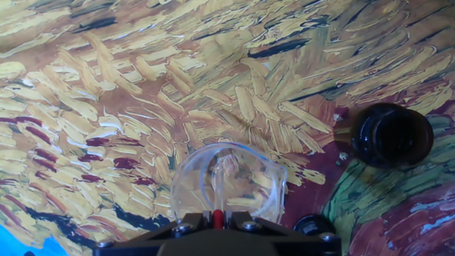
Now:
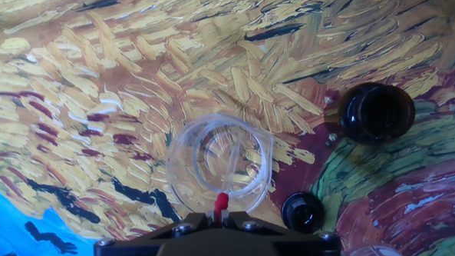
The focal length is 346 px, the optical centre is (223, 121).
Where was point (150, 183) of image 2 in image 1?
[153, 208]
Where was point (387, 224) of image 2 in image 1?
[403, 245]
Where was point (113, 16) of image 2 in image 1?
[111, 37]
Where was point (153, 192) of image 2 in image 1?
[157, 218]
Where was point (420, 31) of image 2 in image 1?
[431, 43]
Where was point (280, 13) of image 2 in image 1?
[284, 28]
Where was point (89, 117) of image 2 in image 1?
[88, 141]
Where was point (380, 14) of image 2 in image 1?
[390, 27]
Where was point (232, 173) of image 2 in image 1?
[239, 197]
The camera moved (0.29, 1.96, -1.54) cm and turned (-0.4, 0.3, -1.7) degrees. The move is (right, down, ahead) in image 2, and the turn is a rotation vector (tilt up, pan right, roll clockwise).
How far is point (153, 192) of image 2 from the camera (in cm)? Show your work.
Match in image 1: (157, 218)
Lens distortion: small
Without the rotation = (157, 218) rotated by (0.4, -0.3, 1.7) degrees = (152, 213)
Parallax in y = 213 - 192 = 21 px
Pixels from centre = 213 - 121 = 92 px
Depth = (focal length × move down - pixels from centre × move ahead) / parallax = (346 × 1.96 - 92 × (-1.54)) / 21 = (678.16 - (-141.68)) / 21 = 819.84 / 21 = 39.0 cm
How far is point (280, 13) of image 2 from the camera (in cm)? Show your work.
Match in image 1: (284, 28)
Lens distortion: small
Without the rotation = (284, 28) rotated by (0.4, -0.3, 1.7) degrees = (285, 27)
Parallax in y = 27 - 13 = 14 px
Pixels from centre = 27 - 121 = -94 px
Depth = (focal length × move down - pixels from centre × move ahead) / parallax = (346 × 1.96 - (-94) × (-1.54)) / 14 = (678.16 - 144.76) / 14 = 533.4 / 14 = 38.1 cm
